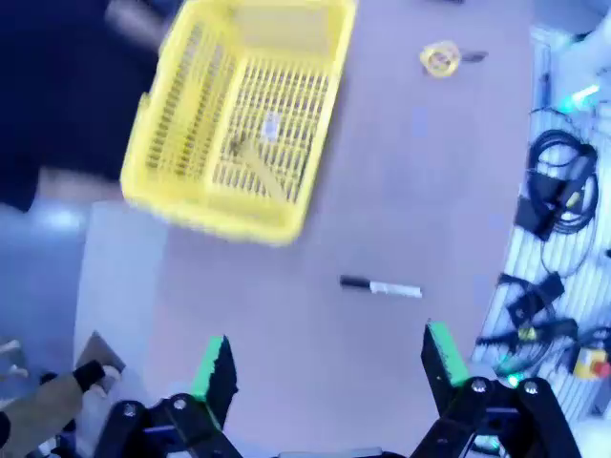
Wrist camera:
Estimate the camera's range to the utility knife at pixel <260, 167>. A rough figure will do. The camera is 58 centimeters from the utility knife at pixel <260, 167>.
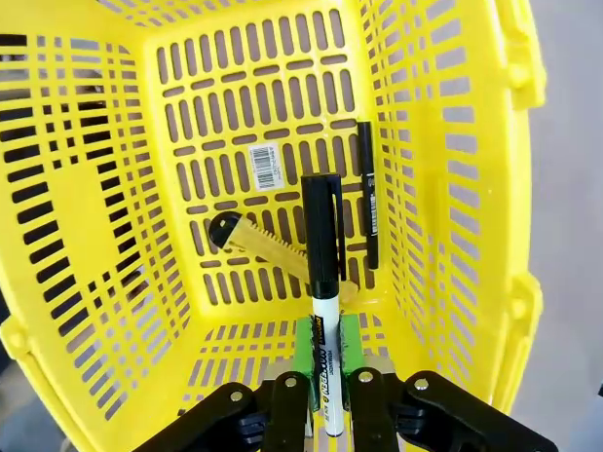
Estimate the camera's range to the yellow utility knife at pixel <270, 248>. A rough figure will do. The camera is 30 centimeters from the yellow utility knife at pixel <270, 248>.
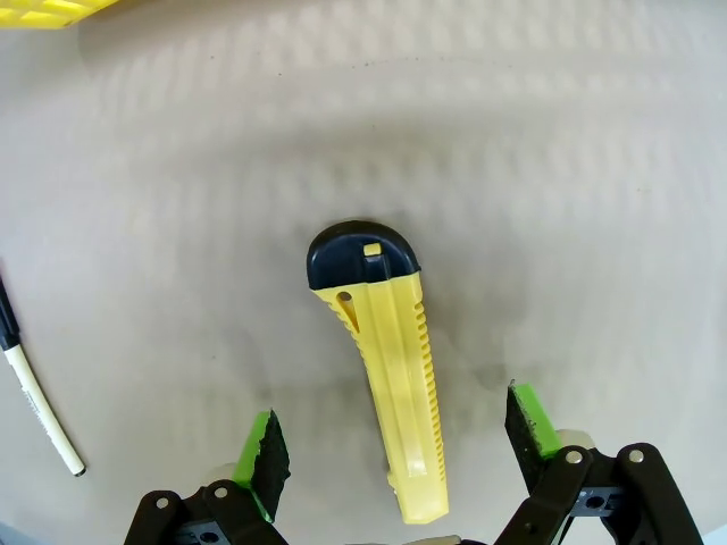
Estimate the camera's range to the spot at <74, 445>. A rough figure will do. The camera is 19 centimeters from the spot at <74, 445>.
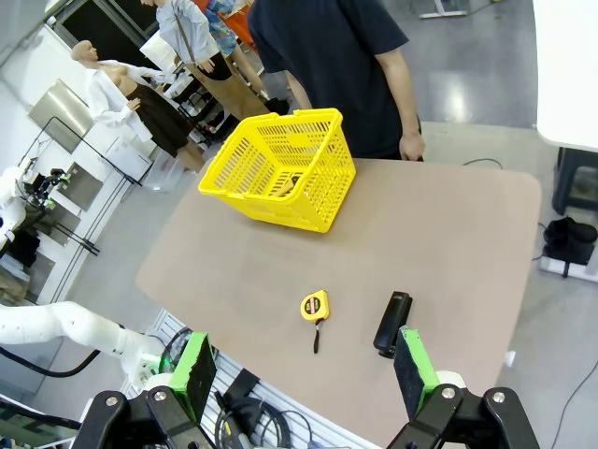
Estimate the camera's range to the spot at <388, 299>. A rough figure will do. The camera is 62 centimeters from the spot at <388, 299>.
